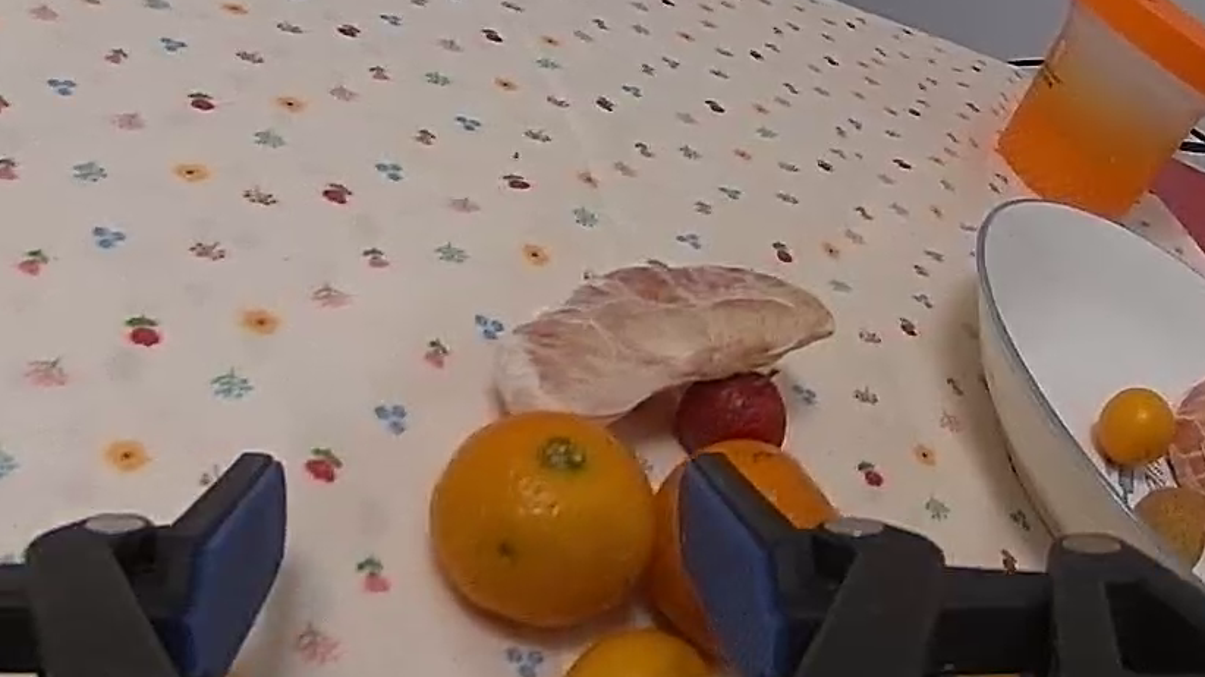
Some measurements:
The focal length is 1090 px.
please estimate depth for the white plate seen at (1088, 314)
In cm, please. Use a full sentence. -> The camera is separated from the white plate seen at (1088, 314) by 33.8 cm.
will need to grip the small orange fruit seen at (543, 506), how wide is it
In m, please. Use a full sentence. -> To grasp the small orange fruit seen at (543, 506), the gripper must open about 0.038 m.
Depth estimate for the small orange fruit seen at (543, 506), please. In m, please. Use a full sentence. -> The small orange fruit seen at (543, 506) is at a depth of 0.172 m.
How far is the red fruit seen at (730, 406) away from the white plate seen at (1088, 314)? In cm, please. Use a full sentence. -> A string stretched from the red fruit seen at (730, 406) to the white plate seen at (1088, 314) would measure 19.1 cm.
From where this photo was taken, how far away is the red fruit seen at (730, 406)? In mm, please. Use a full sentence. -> The red fruit seen at (730, 406) appears at a camera distance of 229 mm.
